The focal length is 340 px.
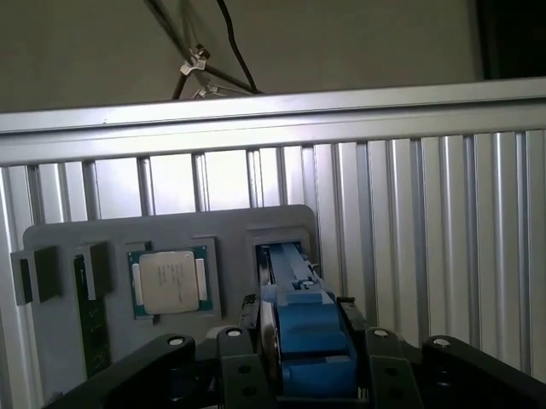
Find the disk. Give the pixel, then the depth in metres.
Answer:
(300,327), 0.115 metres

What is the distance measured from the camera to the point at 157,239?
9.25 inches

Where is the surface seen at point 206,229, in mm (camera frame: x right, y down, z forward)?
(-47, 14, 238)

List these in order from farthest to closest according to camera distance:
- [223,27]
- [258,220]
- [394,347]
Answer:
[223,27]
[258,220]
[394,347]

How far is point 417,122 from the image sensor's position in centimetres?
25.0

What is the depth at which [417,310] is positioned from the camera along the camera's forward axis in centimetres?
25.4

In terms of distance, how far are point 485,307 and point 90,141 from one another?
31.9 cm

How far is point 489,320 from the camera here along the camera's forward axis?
0.843ft

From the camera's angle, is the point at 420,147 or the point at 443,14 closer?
the point at 420,147

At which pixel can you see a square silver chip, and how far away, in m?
[171,282], 0.226 m

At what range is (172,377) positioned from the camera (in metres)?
0.10

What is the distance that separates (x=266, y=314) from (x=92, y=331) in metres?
0.15

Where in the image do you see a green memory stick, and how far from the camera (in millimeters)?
(92, 340), 222 millimeters

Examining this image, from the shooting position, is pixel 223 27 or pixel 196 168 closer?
pixel 196 168

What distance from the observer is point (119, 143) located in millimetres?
241

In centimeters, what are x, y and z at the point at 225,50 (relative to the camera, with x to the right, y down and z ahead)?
(-14.3, -48.5, 102.7)

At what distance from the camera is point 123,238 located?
235mm

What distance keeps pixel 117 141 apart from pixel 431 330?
27.1 cm

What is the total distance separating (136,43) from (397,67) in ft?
2.71

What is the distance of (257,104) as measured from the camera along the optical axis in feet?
0.80
